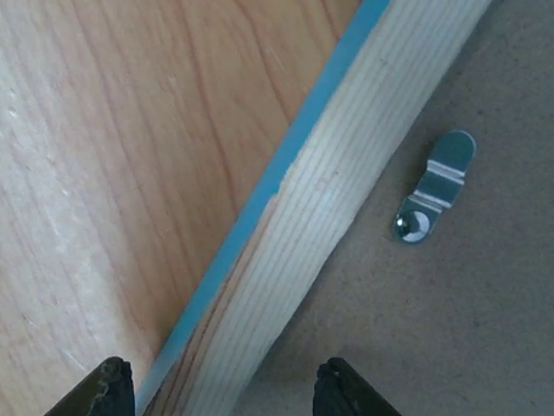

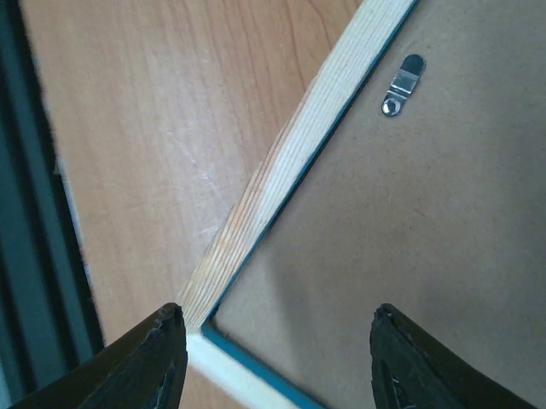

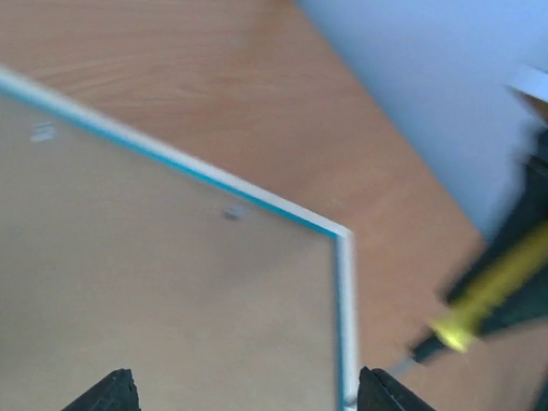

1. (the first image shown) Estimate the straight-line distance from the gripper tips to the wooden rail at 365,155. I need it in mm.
51mm
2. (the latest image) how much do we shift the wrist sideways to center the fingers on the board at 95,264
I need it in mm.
left 111mm
